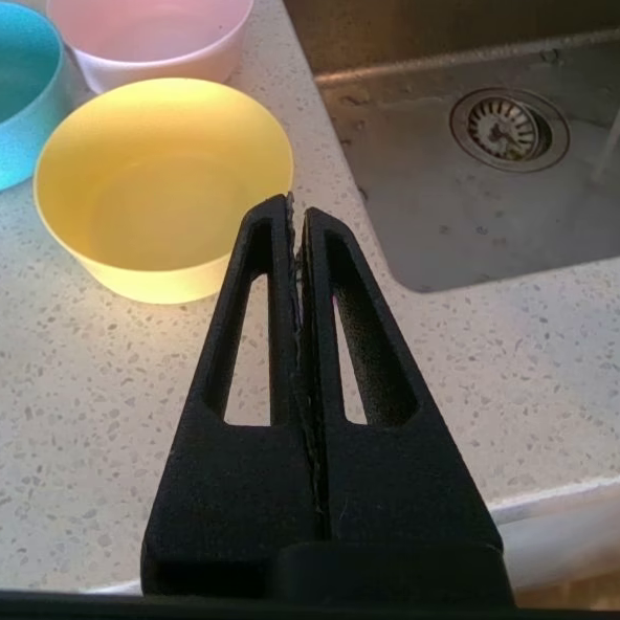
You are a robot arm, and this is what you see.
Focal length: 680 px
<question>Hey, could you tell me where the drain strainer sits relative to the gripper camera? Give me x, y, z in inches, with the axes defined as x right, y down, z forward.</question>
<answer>[10.8, -5.0, 26.3]</answer>
